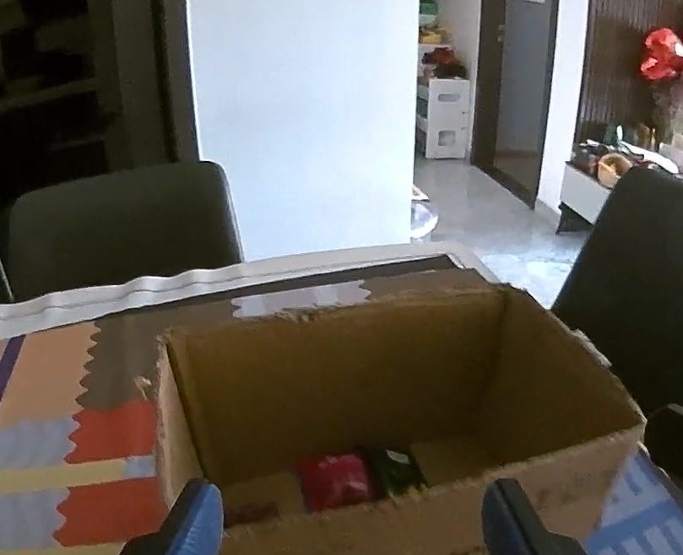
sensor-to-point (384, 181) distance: 4.9 feet
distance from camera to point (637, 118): 7.6 feet
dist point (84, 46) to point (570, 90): 9.5 feet
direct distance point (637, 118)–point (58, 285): 8.8 feet
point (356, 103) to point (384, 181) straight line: 0.8 feet
